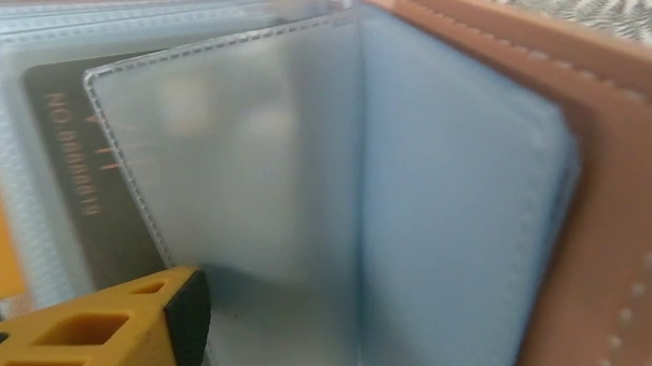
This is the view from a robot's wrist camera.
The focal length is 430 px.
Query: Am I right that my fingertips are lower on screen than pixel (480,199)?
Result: yes
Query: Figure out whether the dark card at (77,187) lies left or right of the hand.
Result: left
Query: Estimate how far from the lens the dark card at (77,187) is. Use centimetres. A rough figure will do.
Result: 8
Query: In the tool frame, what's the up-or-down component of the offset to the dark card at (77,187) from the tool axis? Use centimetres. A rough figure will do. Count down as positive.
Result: -3
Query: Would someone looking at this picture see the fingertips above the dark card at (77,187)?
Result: no
